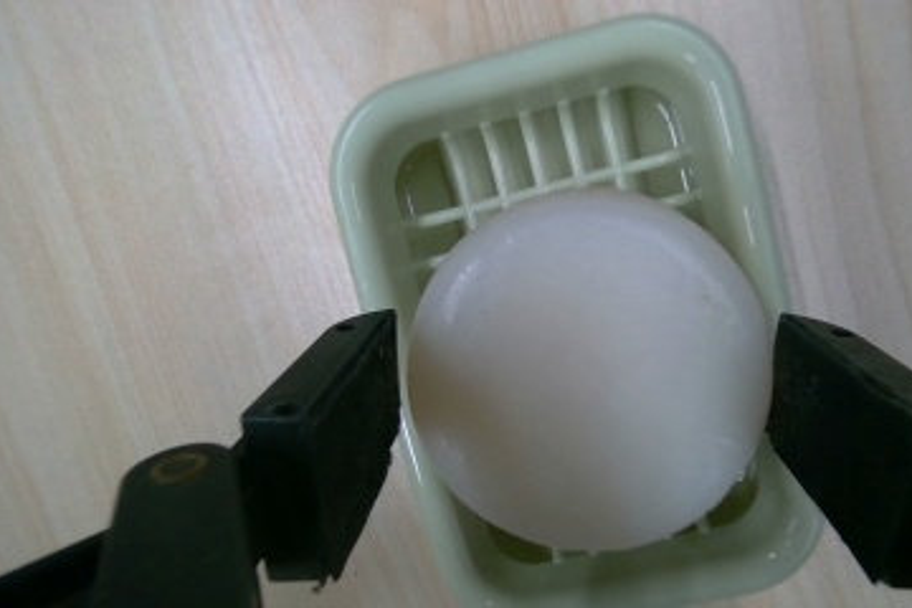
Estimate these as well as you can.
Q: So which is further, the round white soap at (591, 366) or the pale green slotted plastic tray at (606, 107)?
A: the pale green slotted plastic tray
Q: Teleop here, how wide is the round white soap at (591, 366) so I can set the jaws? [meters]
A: about 0.050 m
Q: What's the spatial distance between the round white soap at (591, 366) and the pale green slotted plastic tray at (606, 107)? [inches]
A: about 2.6 in
